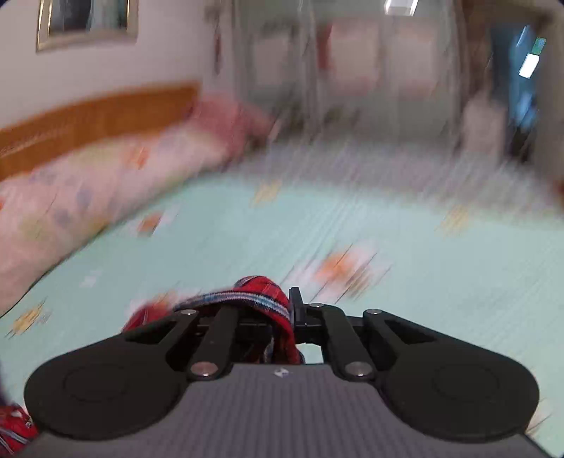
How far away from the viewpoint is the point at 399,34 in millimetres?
1486

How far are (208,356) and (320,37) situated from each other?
2.351 meters

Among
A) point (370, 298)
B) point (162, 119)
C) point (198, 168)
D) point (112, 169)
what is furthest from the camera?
point (162, 119)

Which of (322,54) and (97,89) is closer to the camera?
(97,89)

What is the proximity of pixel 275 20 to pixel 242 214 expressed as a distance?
81.81 inches

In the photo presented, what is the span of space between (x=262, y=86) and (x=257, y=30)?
564 mm

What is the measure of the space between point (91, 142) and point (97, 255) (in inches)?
33.12

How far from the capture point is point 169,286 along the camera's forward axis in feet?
1.505

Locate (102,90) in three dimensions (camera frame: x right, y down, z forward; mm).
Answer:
(-1041, -811, 1076)

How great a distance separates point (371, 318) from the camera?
0.086m

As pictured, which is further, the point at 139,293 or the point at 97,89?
the point at 97,89

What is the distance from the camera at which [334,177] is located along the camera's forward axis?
3.041 ft

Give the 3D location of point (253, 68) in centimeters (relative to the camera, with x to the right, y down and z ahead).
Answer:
(-28.1, -149.0, 205.7)

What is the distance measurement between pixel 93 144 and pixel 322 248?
1256 millimetres

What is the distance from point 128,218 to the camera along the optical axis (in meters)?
0.749

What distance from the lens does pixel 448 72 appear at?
4.894ft

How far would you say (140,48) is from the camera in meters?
1.210

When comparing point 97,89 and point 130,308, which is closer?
point 130,308

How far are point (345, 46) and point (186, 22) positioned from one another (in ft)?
4.190

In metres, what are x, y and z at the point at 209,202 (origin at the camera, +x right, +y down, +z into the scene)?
(-0.240, -0.098, 0.815)

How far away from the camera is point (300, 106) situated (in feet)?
6.890

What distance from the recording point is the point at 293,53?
1.870m

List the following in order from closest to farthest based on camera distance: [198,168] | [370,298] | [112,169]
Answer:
1. [370,298]
2. [112,169]
3. [198,168]
